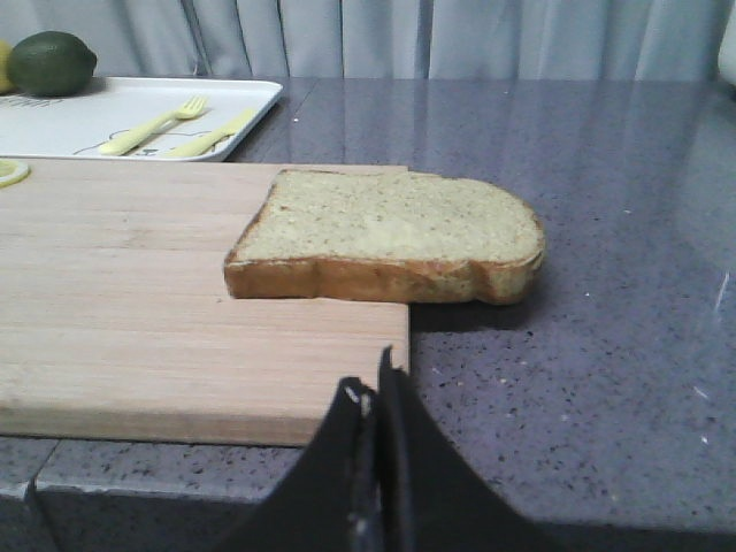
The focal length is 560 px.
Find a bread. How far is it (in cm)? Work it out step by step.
Location: (391, 236)
Endpoints: (246, 230), (544, 241)
Span in the image = √((544 − 246)² + (241 − 230)²) = 298 px
Physical span ≈ 13.9 cm
Distance from the camera = focal length × physical span ÷ span in the image = 560 × 13.9 ÷ 298 = 26.1 cm
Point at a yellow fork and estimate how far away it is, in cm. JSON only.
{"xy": [156, 123], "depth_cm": 50.6}
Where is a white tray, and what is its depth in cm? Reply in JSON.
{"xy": [68, 114], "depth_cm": 56.4}
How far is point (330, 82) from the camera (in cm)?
71.8
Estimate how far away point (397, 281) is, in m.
0.241
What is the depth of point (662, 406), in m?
0.214
